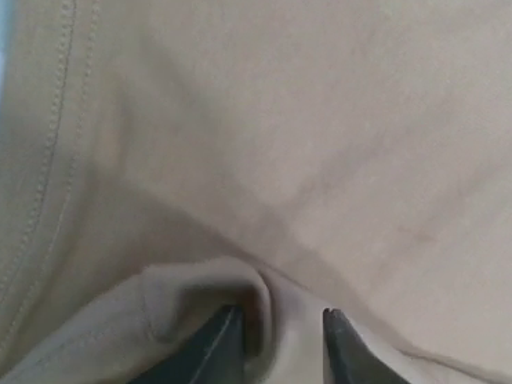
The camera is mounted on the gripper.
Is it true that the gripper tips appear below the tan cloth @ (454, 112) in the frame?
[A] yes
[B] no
A

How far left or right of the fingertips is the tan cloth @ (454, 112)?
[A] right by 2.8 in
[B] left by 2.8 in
A

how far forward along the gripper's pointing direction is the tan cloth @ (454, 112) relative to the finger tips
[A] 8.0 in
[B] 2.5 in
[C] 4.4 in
C

